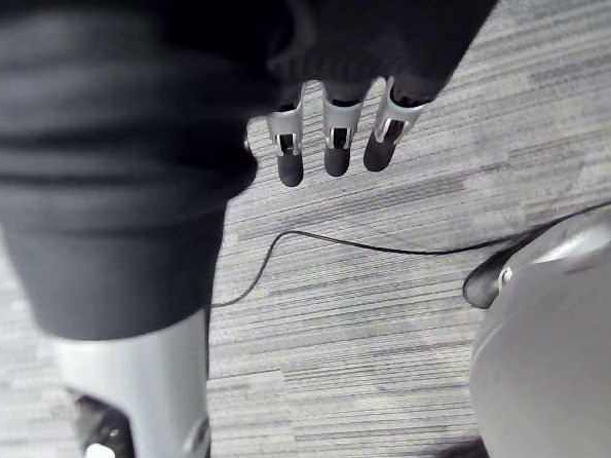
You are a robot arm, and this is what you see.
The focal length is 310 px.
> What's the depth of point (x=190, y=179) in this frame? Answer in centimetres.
4.8 cm.
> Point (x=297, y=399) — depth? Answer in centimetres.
61.4 cm.
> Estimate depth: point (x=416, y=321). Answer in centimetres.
58.3 cm.
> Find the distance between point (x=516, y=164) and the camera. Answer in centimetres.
53.9 cm.
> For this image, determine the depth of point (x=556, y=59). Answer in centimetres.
52.8 cm.
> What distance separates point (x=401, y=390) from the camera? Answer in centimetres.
57.2 cm.
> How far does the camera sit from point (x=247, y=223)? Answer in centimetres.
64.5 cm.
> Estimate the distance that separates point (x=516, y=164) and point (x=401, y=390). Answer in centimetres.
44.3 cm.
